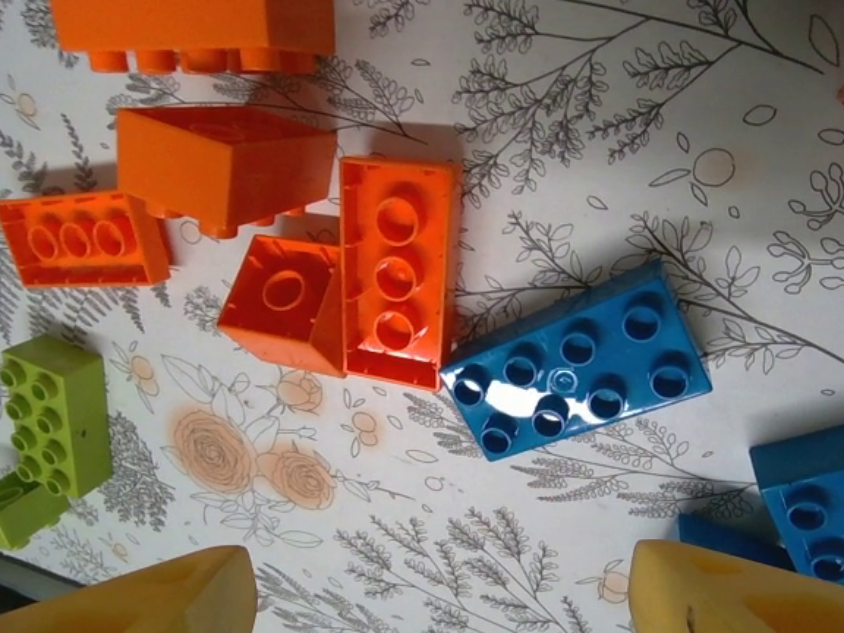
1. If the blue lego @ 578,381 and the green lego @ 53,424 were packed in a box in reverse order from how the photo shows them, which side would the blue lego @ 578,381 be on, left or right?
Left
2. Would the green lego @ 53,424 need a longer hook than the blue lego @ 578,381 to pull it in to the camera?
Yes
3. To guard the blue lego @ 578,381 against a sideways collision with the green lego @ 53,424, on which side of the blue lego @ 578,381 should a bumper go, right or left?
Left
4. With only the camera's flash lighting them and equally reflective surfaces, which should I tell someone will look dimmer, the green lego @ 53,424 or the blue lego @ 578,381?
The green lego
